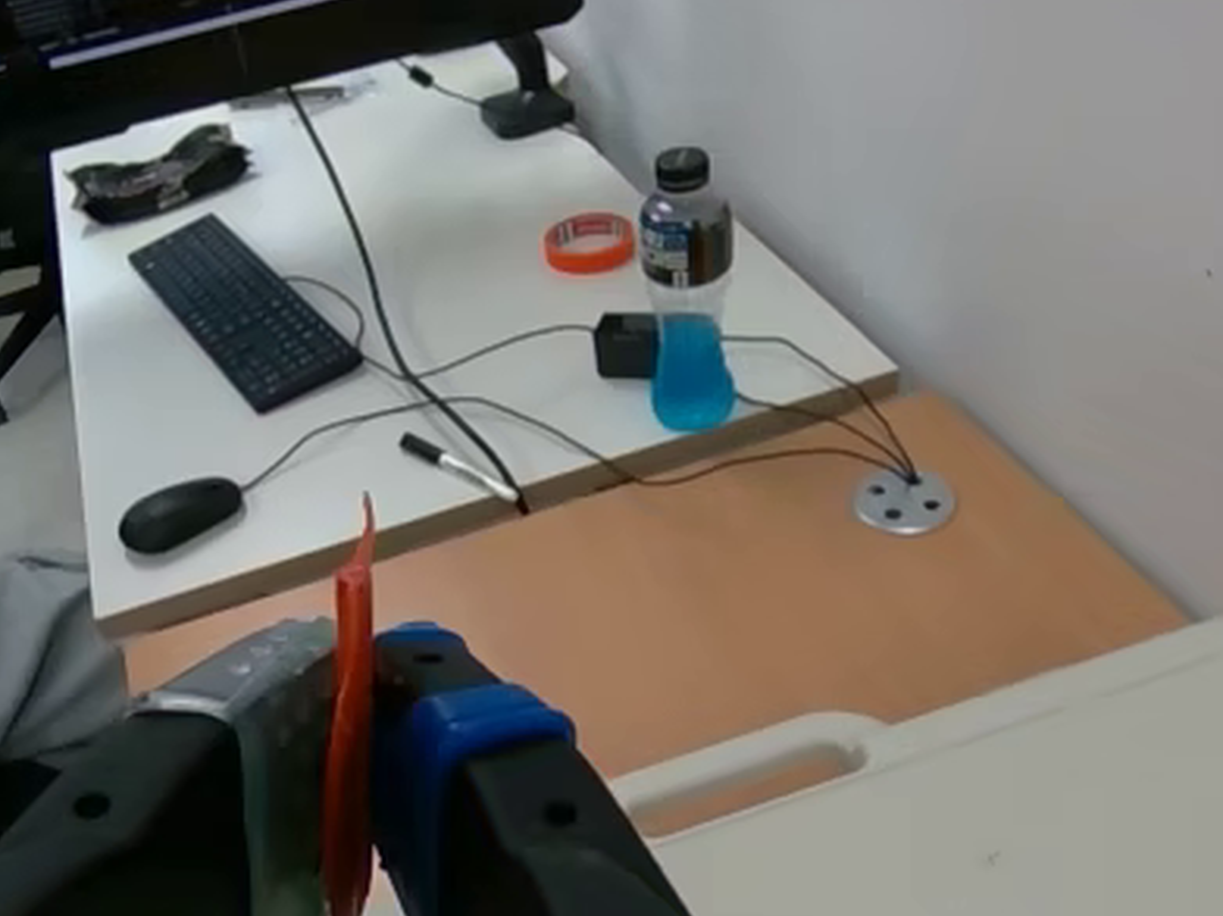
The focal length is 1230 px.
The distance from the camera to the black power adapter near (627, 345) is 106cm.
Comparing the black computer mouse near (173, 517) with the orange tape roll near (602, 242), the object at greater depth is the orange tape roll.
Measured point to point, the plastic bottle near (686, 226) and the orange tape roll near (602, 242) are 38cm apart.
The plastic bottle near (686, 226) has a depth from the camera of 90cm.
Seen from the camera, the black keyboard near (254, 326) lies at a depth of 123cm.
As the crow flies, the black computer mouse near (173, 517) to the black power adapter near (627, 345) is 41cm.
